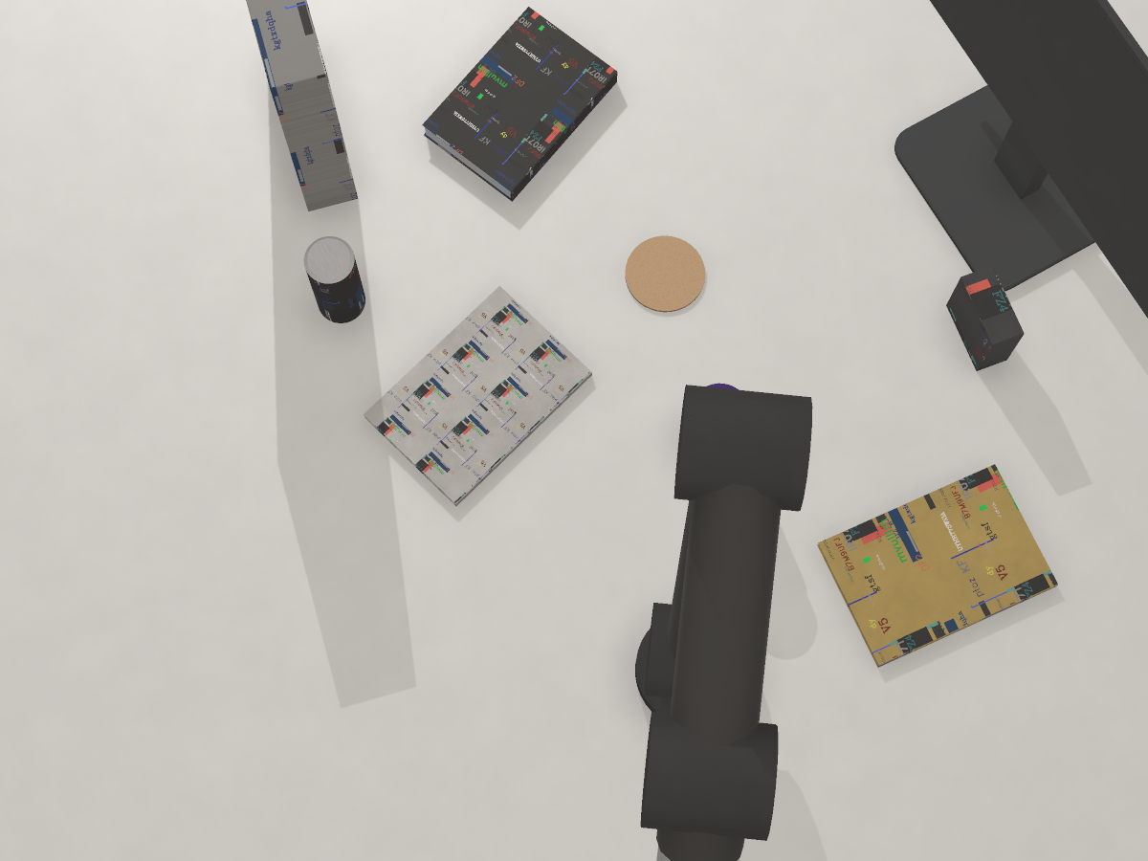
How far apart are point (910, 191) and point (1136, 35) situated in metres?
0.333

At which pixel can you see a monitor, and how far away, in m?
(1056, 129), 2.122 m

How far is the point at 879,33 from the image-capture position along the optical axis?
2390mm

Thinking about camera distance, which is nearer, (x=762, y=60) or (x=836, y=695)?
(x=836, y=695)

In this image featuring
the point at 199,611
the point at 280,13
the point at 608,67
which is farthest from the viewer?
the point at 608,67

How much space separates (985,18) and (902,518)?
0.532 m

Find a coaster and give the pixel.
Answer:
(665, 274)

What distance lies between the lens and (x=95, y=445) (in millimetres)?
2248

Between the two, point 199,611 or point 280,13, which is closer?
point 280,13

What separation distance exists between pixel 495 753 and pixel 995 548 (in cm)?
57.4

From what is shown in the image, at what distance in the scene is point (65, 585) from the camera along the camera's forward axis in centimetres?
220.4

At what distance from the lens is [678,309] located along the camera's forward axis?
2.292 meters

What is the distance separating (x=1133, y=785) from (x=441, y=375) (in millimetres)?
849

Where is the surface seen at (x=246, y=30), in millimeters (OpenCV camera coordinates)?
(-378, -462, 2389)

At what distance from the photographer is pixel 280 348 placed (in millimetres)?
2280

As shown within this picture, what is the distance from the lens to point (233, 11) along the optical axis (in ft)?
7.859

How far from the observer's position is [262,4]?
2.049m

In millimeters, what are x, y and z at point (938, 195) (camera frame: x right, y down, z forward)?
(409, -263, 2323)

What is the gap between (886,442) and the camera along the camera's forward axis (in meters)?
2.252
